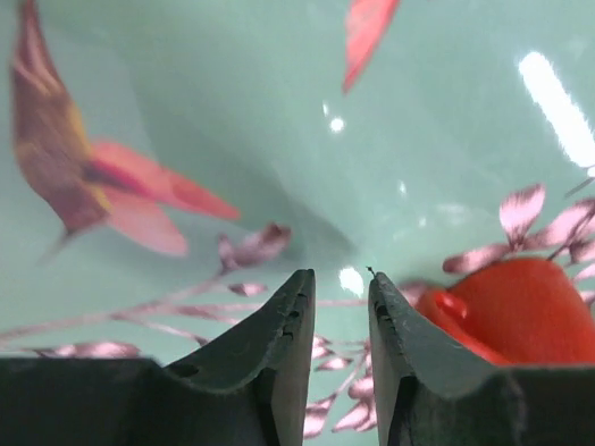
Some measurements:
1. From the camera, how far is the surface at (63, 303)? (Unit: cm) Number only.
14.6
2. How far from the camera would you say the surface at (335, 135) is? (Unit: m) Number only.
0.127
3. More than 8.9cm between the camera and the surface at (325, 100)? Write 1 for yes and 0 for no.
1
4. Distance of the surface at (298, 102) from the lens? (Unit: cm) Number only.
11.9
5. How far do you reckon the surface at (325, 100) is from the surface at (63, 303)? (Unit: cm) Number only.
9.5
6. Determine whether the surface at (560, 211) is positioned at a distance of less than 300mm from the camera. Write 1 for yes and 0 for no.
1
